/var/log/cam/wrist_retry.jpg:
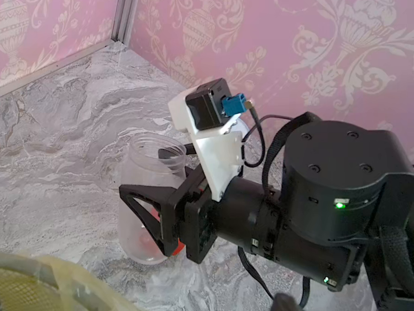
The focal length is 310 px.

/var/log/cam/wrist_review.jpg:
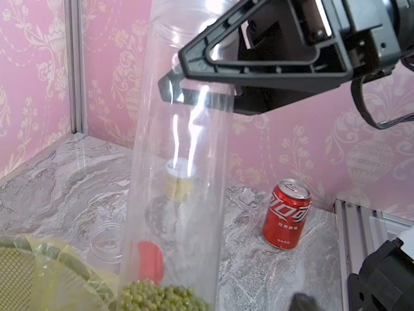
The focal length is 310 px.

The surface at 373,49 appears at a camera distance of 17.5 cm.
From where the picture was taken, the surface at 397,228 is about 76.6 cm away.
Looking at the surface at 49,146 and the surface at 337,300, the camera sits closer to the surface at 337,300.
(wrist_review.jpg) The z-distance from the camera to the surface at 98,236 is 58.5 cm.
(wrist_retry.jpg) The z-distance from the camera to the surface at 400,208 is 23.3 cm.
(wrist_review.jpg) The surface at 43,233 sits 56.2 cm from the camera.
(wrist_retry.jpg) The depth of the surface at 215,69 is 75.9 cm.
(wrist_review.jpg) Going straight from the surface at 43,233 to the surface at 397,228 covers 73.1 cm.
